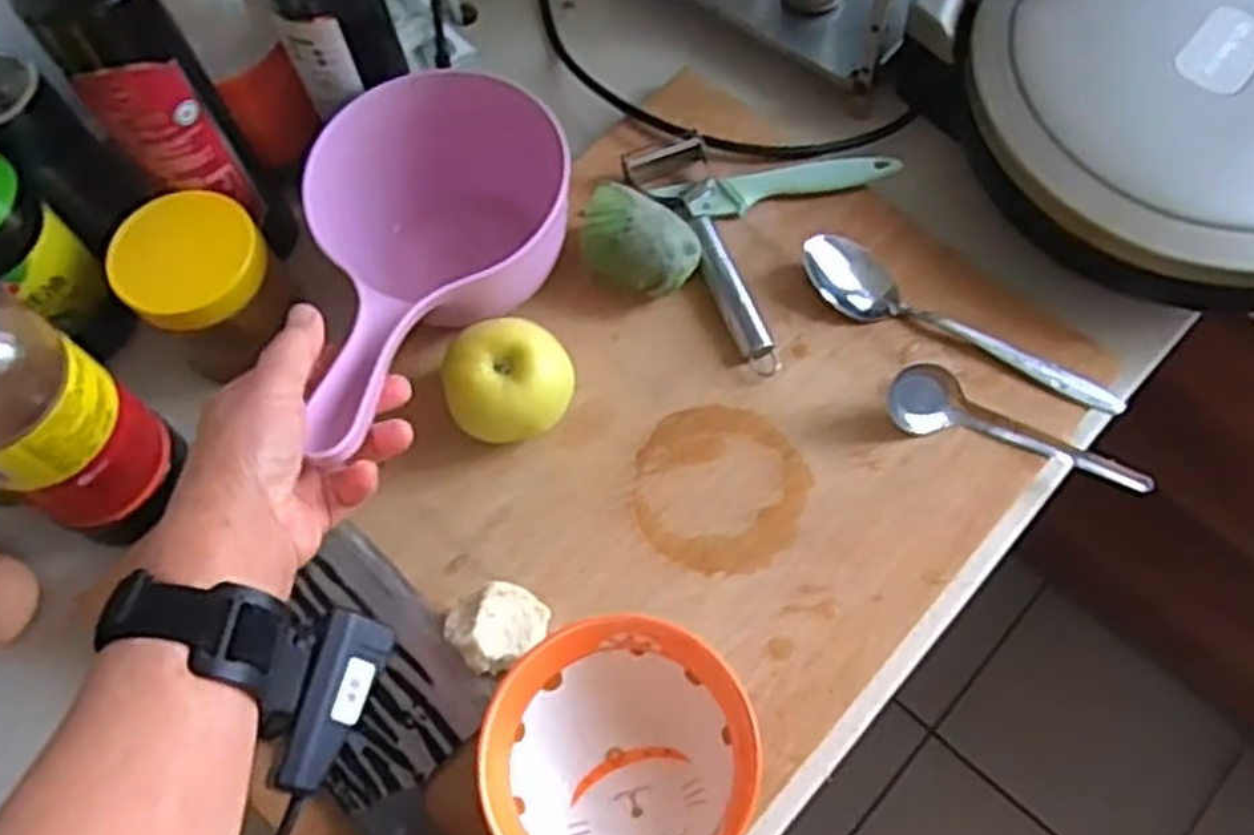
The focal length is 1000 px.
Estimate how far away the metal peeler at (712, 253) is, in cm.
61.6
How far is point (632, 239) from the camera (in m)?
0.578
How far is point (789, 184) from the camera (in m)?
0.628
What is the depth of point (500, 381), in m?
0.527
